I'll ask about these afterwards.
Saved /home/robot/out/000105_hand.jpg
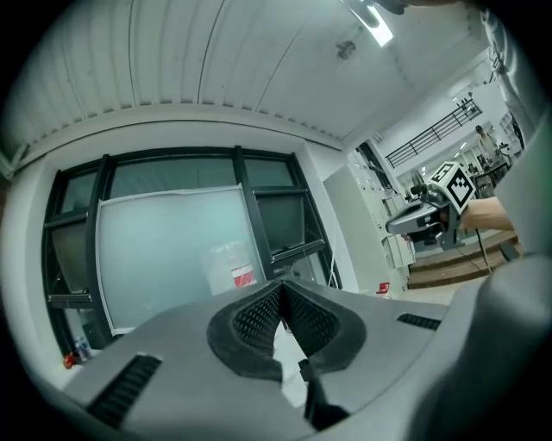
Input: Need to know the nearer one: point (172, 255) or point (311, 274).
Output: Point (172, 255).
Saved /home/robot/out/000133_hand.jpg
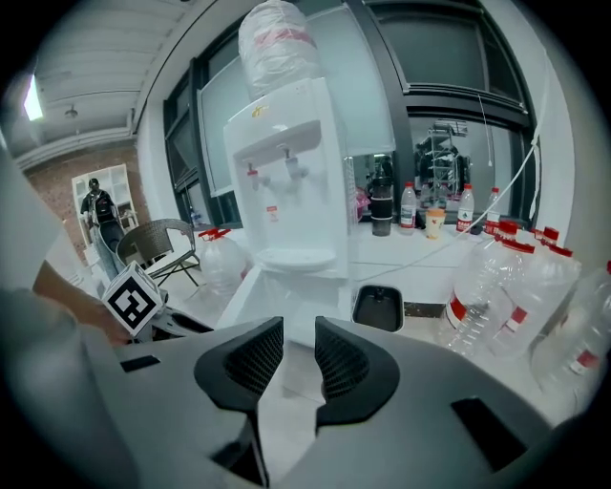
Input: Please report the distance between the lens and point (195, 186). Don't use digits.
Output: One hundred fifty-one centimetres.
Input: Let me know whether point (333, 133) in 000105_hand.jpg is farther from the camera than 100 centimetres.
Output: Yes.
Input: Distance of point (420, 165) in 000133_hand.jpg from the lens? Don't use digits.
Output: Fifty-nine centimetres.
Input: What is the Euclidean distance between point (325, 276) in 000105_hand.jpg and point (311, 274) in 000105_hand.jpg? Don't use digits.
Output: Twenty centimetres.
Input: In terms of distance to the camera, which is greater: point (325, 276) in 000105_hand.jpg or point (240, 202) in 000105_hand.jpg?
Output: Point (325, 276) in 000105_hand.jpg.
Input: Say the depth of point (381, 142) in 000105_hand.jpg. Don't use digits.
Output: Five hundred eleven centimetres.
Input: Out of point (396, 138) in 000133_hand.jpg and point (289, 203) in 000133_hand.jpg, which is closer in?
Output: Point (289, 203) in 000133_hand.jpg.
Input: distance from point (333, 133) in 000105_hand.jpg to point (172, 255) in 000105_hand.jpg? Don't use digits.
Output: Three hundred one centimetres.
